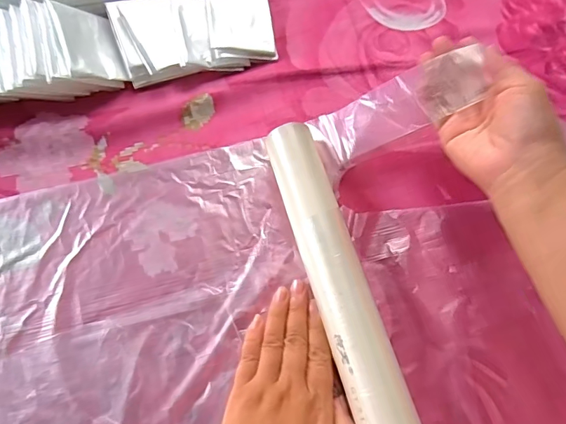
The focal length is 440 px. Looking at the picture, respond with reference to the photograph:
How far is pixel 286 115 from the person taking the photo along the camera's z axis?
40.2 cm

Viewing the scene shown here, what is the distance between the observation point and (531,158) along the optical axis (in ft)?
0.93

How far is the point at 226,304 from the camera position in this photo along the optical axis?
33.1cm

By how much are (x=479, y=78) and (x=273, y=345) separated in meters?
0.25

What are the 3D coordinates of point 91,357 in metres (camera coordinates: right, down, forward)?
(-0.138, 0.105, 0.316)

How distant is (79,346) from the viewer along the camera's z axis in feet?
1.05

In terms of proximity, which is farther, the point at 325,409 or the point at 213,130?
the point at 213,130

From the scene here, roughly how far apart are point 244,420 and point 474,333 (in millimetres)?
176

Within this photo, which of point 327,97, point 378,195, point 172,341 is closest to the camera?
point 172,341

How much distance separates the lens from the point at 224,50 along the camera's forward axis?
0.41 m

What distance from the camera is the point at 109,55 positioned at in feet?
1.34

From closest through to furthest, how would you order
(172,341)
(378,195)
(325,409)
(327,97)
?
(325,409), (172,341), (378,195), (327,97)

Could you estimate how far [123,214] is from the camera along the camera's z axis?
0.36m

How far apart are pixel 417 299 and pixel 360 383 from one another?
0.271 feet

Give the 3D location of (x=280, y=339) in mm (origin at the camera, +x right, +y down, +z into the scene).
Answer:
(-2, 90, 312)

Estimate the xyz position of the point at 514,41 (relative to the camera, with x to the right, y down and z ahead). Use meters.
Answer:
(0.221, -0.163, 0.424)

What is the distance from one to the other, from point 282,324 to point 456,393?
130mm

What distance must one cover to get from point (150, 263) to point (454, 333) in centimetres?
23.6

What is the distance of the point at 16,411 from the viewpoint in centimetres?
30.2

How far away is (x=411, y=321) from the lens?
0.33m

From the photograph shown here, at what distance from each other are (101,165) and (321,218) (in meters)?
0.20

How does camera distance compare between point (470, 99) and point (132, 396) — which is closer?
point (132, 396)

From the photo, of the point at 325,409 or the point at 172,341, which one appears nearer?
the point at 325,409
